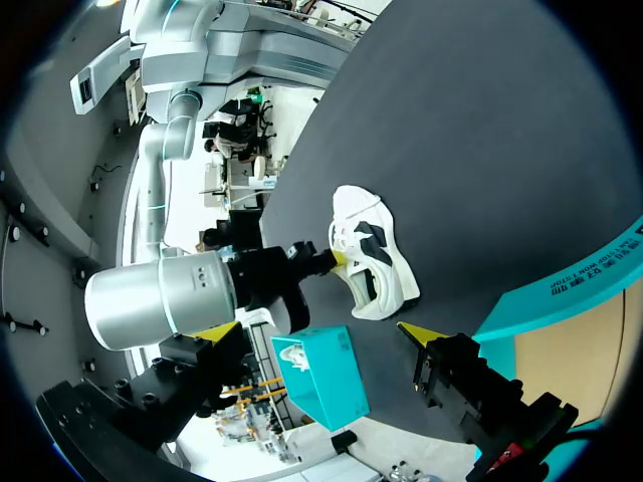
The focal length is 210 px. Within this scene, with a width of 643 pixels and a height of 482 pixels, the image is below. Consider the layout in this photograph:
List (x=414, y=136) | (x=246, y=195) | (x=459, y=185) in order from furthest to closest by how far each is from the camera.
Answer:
(x=246, y=195), (x=414, y=136), (x=459, y=185)

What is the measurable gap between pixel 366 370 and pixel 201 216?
3.564 m

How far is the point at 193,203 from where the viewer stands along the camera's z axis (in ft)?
10.517

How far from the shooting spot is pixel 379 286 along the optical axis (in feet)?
1.105

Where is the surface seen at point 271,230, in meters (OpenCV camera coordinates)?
(-0.242, -0.080, 1.066)

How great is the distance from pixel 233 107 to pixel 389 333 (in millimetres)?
4162

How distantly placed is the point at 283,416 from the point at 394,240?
3601mm

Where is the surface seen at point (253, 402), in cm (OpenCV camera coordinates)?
(-89.8, 214.2, 223.1)

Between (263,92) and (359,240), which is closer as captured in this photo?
(359,240)

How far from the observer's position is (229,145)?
307.3 centimetres

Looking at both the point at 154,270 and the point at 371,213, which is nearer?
the point at 154,270

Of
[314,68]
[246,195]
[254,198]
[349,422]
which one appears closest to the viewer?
[349,422]

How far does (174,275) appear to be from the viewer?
182 millimetres

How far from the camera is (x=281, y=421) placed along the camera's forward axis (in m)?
2.226

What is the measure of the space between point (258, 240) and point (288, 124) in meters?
1.814

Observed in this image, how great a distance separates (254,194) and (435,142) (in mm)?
3428

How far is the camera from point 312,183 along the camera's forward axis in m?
0.652

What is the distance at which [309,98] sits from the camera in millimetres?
2145

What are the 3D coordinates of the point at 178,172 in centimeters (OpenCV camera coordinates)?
(-266.8, -140.0, 320.2)

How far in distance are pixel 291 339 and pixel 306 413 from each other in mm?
300

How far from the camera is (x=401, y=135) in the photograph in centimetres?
34.1

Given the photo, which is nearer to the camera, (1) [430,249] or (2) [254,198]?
(1) [430,249]

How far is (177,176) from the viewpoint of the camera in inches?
125.03
